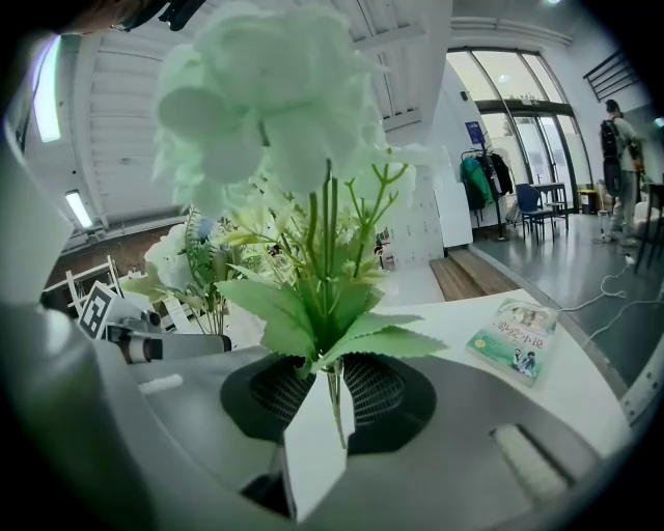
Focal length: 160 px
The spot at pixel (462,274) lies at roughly 1.69 meters from the camera.
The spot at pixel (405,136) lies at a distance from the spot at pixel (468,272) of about 2.65 meters.
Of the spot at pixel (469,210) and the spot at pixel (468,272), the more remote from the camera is the spot at pixel (469,210).
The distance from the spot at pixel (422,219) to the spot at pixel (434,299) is 1.47 meters.
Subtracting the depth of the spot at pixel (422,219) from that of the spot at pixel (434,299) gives -0.82 meters.
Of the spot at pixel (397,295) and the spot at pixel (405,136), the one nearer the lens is the spot at pixel (397,295).
